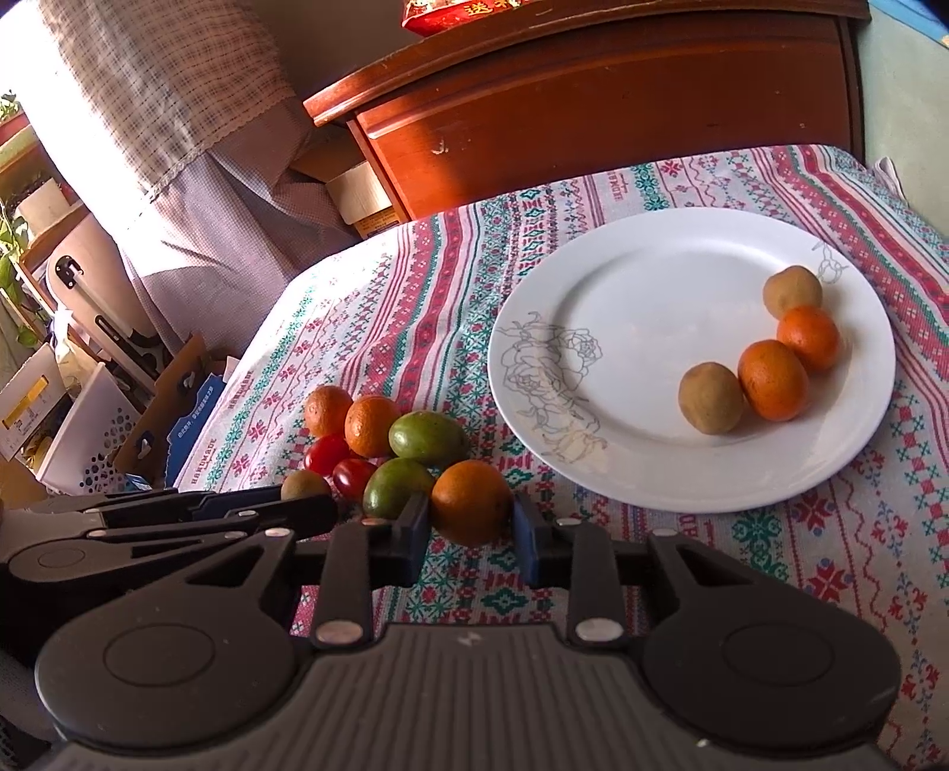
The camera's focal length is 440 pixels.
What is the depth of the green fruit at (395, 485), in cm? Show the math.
Physical size: about 3.2 cm
Edges: (364, 511), (422, 465)
Size in the image = sqrt((422 - 364)^2 + (511 - 465)^2) = 74 px
Distance from the camera = focal length * physical size / size in the image = 440 * 3.2 / 74 = 19.0 cm
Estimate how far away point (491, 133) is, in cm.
32.1
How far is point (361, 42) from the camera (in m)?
0.58
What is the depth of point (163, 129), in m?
0.38
